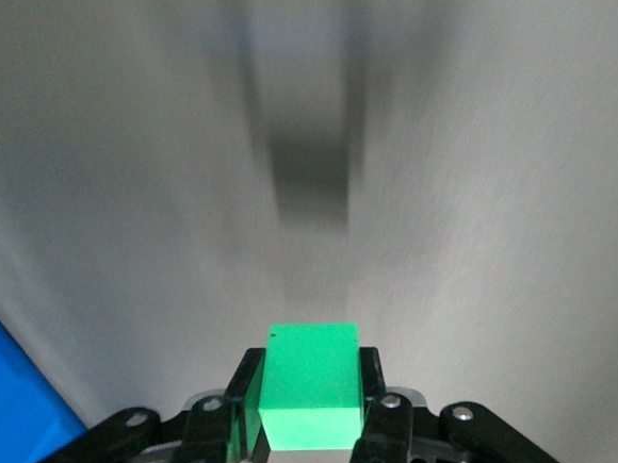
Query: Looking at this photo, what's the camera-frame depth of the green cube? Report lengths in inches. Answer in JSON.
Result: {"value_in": 5.5}
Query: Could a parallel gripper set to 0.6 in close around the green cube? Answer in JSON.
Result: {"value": false}
